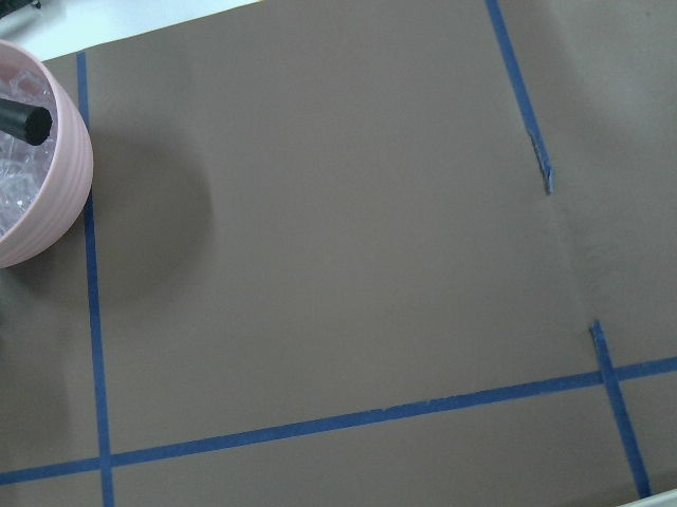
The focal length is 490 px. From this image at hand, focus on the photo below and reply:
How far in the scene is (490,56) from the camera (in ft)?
1.40

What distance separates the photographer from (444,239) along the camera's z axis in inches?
15.70

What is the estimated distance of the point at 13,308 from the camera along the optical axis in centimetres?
44.7

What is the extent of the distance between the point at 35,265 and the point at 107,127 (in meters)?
0.15

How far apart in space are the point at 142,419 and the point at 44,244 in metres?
0.17

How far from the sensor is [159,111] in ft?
1.53

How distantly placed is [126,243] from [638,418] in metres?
0.43

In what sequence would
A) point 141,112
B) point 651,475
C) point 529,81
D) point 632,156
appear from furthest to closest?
1. point 141,112
2. point 529,81
3. point 632,156
4. point 651,475

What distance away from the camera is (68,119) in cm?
39.2

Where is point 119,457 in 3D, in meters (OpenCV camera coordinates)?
(-0.181, 0.166, 0.403)

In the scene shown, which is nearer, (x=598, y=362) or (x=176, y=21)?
(x=598, y=362)

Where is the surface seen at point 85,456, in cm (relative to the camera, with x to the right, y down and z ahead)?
(-21.1, 16.7, 40.8)

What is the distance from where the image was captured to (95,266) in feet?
1.45

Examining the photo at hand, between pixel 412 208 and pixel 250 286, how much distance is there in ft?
0.49

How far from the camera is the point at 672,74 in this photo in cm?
39.8

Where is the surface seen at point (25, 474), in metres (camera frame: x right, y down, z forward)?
(-0.264, 0.185, 0.413)

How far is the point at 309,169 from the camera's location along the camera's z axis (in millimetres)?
430

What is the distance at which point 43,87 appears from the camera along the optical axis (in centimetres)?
42.4

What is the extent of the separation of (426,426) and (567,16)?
1.194ft

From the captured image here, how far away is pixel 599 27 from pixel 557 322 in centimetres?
25.4

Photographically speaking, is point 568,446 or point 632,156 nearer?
point 568,446

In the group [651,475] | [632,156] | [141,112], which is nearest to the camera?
[651,475]

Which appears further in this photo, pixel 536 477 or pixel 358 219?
pixel 358 219
